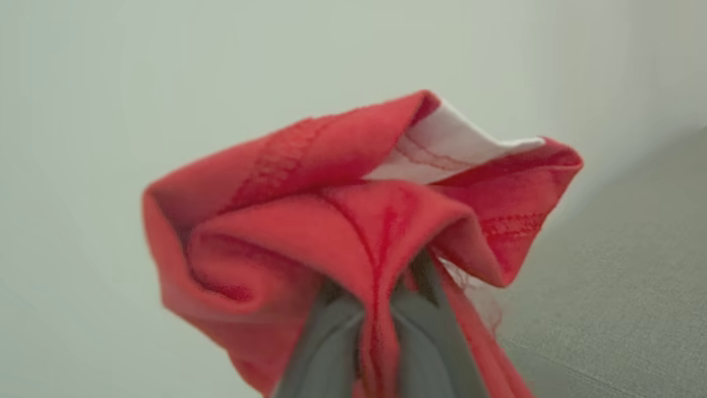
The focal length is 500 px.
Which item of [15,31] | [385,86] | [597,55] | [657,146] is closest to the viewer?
[15,31]

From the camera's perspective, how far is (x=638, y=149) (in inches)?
44.06

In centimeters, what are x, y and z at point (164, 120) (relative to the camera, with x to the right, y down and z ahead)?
(-20.4, -8.6, 54.5)

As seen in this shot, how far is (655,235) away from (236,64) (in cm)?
58.8

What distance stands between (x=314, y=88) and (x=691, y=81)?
1.127 metres

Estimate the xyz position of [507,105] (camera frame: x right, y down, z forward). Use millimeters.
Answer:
(268, -163, 846)

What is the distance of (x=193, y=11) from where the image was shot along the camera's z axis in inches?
21.58

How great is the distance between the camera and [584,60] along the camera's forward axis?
37.50 inches

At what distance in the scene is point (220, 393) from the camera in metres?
0.610

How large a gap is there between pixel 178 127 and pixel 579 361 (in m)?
0.502

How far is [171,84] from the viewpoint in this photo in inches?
21.44

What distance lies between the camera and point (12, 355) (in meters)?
0.484

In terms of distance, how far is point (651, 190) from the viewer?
77.9 cm

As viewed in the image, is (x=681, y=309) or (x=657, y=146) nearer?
(x=681, y=309)

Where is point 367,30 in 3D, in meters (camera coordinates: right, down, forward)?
(0.021, -0.231, 0.676)

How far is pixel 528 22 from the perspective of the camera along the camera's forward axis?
33.40 inches

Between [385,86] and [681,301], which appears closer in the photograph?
[681,301]

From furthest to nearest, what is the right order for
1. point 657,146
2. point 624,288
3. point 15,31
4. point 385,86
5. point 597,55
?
point 657,146
point 597,55
point 385,86
point 624,288
point 15,31

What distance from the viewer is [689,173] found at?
804 mm

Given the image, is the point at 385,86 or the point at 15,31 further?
the point at 385,86

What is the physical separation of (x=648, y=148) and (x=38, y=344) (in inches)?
49.13

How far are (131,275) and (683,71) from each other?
1.338 metres

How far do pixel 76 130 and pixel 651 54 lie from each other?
1175mm
